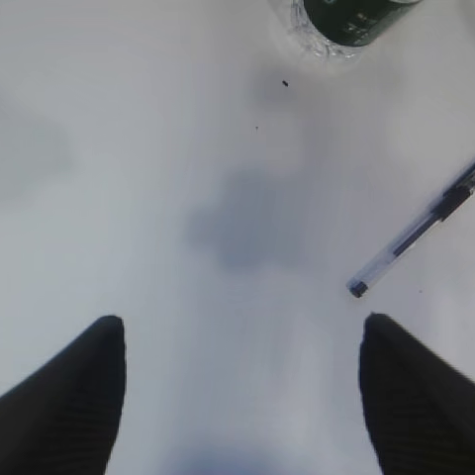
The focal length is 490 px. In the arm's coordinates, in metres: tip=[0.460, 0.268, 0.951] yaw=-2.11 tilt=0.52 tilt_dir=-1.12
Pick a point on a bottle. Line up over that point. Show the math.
Bottle: pixel (334, 29)
Spot straight below the gripper: (150, 290)
Offset right in the picture ≈ 0.100 m
Offset up in the picture ≈ 0.156 m
Picture right, in the arm's axes = (cos(yaw), sin(yaw)) = (cos(-2.11), sin(-2.11)) = (-0.513, -0.858)
Picture up, in the arm's axes = (-sin(yaw), cos(yaw)) = (0.858, -0.513)
Move = offset right × picture right + offset up × picture up = 0.100 × (-0.513, -0.858) + 0.156 × (0.858, -0.513) = (0.083, -0.166) m
Target = tip + move = (0.460, 0.268) + (0.083, -0.166) = (0.543, 0.102) m
Distance to move = √(0.083² + (-0.166)²) = 0.186 m
Already lined up (within 0.02 m)? 0.186 ≥ 0.02, so no
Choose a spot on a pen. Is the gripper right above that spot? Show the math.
Pen: pixel (470, 178)
Spot straight below the gripper: (150, 290)
Offset right in the picture ≈ 0.224 m
Offset up in the picture ≈ 0.077 m
Picture right, in the arm's axes = (cos(yaw), sin(yaw)) = (cos(-2.11), sin(-2.11)) = (-0.513, -0.858)
Picture up, in the arm's axes = (-sin(yaw), cos(yaw)) = (0.858, -0.513)
Move = offset right × picture right + offset up × picture up = 0.224 × (-0.513, -0.858) + 0.077 × (0.858, -0.513) = (-0.049, -0.232) m
Target = tip + move = (0.460, 0.268) + (-0.049, -0.232) = (0.411, 0.036) m
Distance to move = √((-0.049)² + (-0.232)²) = 0.237 m
Lined up (within 0.02 m)? 0.237 ≥ 0.02, so no
